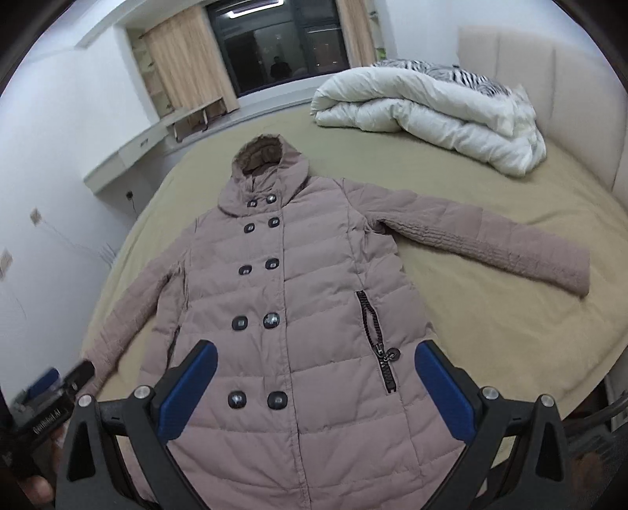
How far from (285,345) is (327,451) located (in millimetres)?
145

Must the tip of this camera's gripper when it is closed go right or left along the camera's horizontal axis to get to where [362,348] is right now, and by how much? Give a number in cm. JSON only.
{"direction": "right", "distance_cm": 5.5}

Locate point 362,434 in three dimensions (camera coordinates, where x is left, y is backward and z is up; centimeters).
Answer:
(-5.0, -21.3, -17.3)

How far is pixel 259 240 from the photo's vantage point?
1.474 ft

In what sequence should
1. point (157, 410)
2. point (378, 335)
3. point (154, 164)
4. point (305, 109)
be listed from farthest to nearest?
point (154, 164) → point (305, 109) → point (378, 335) → point (157, 410)

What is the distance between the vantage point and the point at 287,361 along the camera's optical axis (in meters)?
0.286

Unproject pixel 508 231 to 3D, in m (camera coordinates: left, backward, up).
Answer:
(-0.367, -0.348, 0.078)

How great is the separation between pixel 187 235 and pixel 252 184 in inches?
8.65

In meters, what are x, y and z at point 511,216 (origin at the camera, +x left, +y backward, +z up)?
(-0.421, -0.383, 0.121)

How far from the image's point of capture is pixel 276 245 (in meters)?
0.432

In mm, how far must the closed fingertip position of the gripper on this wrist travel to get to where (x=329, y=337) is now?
173

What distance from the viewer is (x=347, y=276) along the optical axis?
0.349 metres

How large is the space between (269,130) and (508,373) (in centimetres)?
131.1

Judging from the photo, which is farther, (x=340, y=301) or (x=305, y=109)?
(x=305, y=109)

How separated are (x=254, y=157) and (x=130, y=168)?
2100 millimetres

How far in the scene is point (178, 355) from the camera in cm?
31.5

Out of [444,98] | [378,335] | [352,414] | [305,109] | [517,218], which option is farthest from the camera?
[305,109]

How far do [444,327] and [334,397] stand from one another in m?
0.167

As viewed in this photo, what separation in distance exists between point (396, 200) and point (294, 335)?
333mm

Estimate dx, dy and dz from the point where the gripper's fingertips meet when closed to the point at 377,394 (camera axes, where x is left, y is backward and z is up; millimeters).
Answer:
(-67, -110, -100)

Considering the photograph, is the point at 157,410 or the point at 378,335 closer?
the point at 157,410

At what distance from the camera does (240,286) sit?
1.270ft

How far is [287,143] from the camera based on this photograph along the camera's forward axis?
2.003 ft

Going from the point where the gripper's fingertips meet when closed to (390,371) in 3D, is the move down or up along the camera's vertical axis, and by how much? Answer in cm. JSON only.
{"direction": "down", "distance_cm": 7.8}

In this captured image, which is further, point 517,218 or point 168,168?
point 168,168

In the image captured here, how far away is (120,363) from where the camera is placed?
1.112 ft

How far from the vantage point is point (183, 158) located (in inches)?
46.63
